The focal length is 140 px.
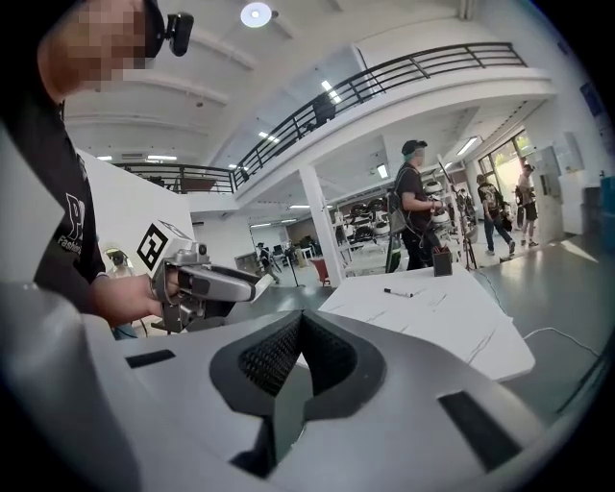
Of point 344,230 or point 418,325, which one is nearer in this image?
point 418,325

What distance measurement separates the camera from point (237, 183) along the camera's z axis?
4.208 meters

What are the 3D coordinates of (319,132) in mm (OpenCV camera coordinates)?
(219, -1884, 2146)

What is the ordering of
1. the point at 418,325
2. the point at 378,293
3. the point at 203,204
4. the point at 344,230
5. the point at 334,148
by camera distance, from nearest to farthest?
1. the point at 418,325
2. the point at 378,293
3. the point at 334,148
4. the point at 344,230
5. the point at 203,204

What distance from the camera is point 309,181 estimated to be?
2561mm

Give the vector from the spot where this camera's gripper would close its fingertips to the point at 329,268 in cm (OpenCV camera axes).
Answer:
(42.3, 44.7, 255.5)

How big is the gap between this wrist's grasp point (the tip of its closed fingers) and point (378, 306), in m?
0.571

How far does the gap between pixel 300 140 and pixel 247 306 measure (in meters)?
3.749

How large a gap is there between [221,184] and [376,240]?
461.7 cm

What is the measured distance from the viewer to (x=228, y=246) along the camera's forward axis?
472.8cm

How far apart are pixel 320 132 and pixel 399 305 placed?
269.2 centimetres

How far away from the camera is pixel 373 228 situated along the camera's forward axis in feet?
7.631

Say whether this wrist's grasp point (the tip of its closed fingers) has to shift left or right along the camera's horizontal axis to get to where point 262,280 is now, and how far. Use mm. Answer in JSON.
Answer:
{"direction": "left", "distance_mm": 56}

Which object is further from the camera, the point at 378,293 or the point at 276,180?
the point at 276,180

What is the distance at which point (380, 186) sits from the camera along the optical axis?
7.165 feet

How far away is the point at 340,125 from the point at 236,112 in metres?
3.833

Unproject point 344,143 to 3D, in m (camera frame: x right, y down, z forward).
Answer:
(0.616, -1.605, 2.074)

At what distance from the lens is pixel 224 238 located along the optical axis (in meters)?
4.672

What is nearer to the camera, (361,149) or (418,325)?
(418,325)

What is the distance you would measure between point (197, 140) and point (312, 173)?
577.7 centimetres

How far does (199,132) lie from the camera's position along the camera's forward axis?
4.116m

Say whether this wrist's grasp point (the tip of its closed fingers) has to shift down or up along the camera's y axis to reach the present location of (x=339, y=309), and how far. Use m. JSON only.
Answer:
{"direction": "down", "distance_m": 0.253}

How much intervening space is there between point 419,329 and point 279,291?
12.221 ft

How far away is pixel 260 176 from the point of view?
10.182 ft

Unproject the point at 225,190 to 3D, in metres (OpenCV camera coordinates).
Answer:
(-2.569, -1.613, 4.107)

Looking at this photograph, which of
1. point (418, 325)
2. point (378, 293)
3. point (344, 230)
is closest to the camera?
point (418, 325)

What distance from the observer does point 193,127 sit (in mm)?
3753
